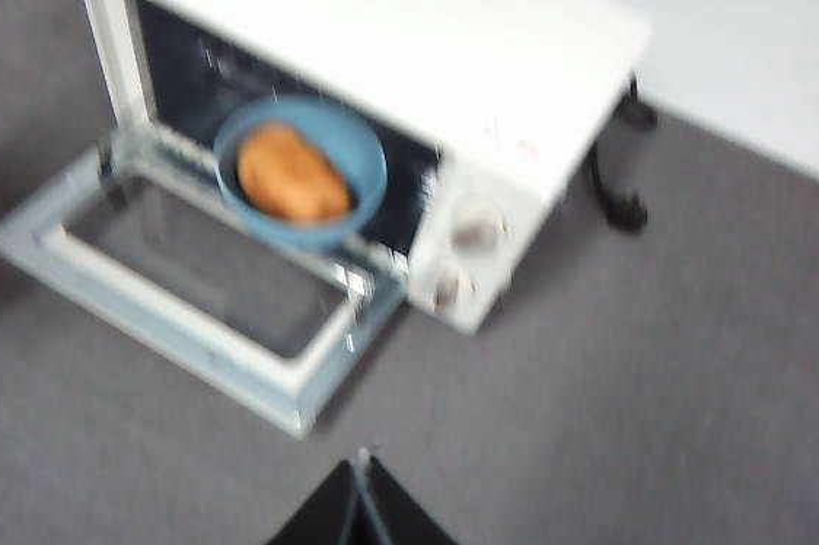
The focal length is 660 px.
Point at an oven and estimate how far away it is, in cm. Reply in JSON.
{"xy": [469, 75], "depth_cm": 42.4}
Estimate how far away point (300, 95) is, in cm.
48.0
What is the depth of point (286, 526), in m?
0.10
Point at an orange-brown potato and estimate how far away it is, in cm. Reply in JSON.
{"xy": [292, 174], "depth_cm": 45.0}
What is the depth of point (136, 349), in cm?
53.0
